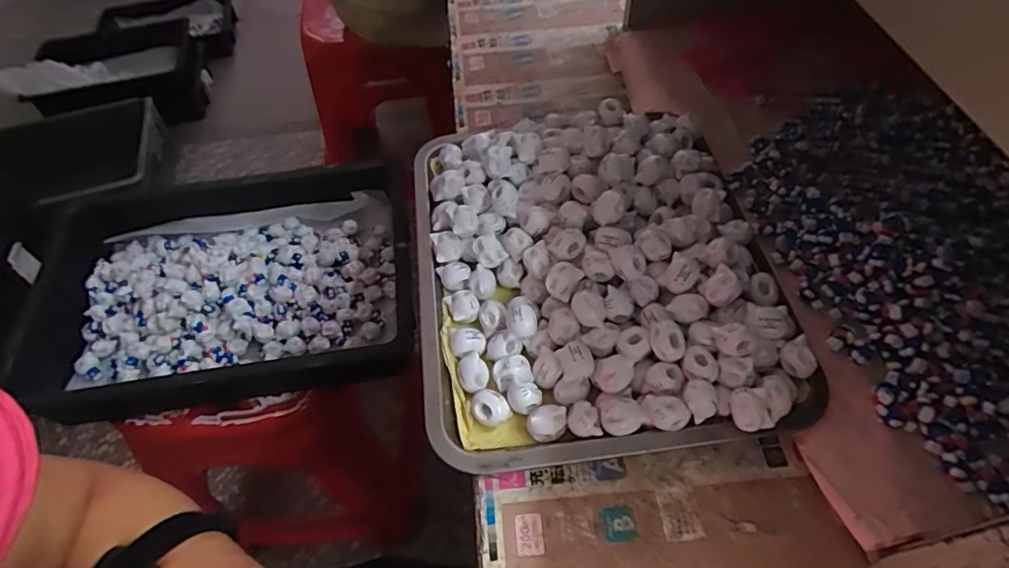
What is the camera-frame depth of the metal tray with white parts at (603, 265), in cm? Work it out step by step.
Edge pixels: (424, 383), (827, 383)
Physical size across the line of sight: about 30.4 cm
Apparent size = 827 - 424 = 403 px
Focal length: about 540 px
Distance = focal length * physical size / apparent size = 540 * 30.4 / 403 = 40.7 cm
